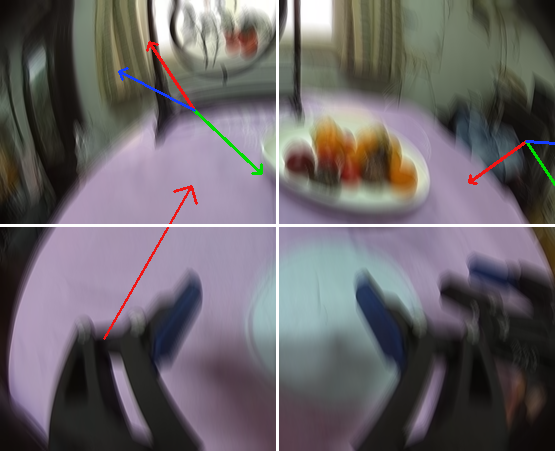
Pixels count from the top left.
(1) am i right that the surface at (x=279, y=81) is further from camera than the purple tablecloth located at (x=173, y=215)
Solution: yes
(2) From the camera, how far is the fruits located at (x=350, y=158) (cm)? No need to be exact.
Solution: 28 centimetres
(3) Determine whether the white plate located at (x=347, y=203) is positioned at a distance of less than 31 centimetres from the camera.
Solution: yes
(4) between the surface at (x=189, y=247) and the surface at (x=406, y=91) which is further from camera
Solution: the surface at (x=406, y=91)
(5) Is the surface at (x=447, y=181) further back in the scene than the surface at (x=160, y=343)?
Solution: yes
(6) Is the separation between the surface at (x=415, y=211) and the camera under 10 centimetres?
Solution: no
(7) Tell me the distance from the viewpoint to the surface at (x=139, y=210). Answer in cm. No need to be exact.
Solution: 25 centimetres
